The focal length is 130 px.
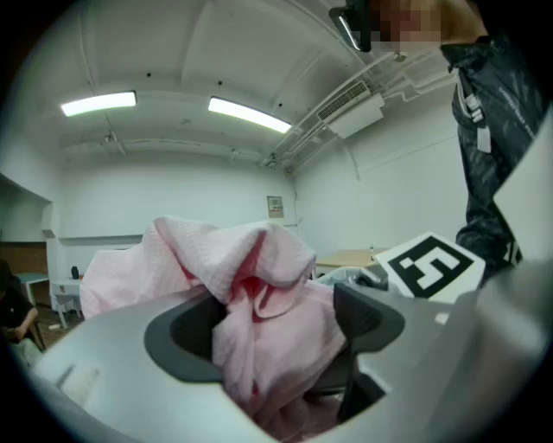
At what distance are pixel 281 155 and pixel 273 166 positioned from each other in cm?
38.0

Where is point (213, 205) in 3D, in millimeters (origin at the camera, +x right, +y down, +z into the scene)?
(-1294, -306, 2388)

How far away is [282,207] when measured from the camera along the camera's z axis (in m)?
3.28

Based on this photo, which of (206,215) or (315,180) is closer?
(206,215)

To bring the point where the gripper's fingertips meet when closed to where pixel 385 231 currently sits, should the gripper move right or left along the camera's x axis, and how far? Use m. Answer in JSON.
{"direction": "right", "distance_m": 1.724}

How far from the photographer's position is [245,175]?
2847mm

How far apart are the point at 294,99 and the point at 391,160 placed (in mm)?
1909

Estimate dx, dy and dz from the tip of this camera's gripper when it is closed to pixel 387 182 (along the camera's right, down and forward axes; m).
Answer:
(1.743, -0.675, 1.618)

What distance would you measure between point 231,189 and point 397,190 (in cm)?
305.8

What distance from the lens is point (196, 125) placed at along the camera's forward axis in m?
1.79

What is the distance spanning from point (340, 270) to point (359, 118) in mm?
2347

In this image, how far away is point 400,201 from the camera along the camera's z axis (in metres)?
1.59

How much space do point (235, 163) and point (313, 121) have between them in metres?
1.88

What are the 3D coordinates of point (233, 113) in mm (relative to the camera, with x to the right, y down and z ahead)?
(-594, -1381, 1347)

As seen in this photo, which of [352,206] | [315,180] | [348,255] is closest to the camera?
[348,255]

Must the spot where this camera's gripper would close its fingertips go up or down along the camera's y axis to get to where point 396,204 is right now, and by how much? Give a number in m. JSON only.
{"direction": "up", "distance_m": 0.313}

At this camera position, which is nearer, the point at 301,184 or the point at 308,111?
the point at 308,111

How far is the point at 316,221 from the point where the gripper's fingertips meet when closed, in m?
2.97

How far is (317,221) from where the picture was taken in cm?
293.2

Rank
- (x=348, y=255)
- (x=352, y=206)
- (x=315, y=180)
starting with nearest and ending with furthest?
(x=348, y=255) < (x=352, y=206) < (x=315, y=180)

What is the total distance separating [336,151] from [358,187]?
36.22 inches

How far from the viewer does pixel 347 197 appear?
7.656 ft

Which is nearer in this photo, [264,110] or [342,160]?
[264,110]

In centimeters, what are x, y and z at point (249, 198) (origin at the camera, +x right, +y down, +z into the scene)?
(-67.8, -49.9, 281.9)

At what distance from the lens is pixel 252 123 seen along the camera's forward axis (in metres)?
2.08

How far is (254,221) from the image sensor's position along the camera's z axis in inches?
110.90

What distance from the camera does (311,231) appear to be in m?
3.09
